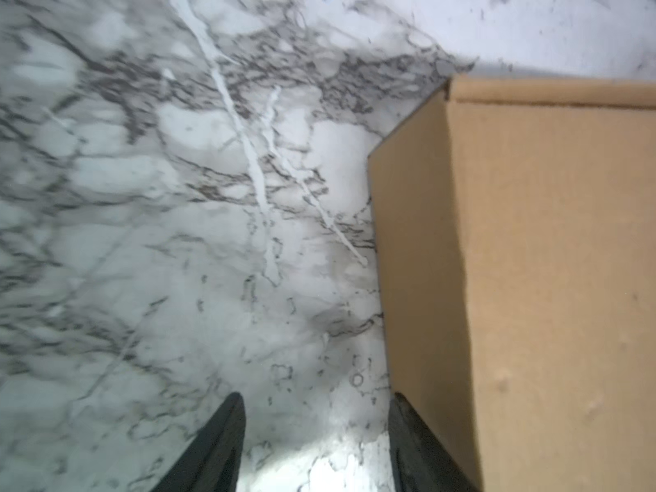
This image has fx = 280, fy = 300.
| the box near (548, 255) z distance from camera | 3.2 inches |
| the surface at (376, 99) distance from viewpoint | 5.1 inches |
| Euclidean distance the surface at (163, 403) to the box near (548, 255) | 5.2 inches |
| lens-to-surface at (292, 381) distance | 4.3 inches |
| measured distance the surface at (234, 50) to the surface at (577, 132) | 4.8 inches |
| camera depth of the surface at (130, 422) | 3.5 inches |
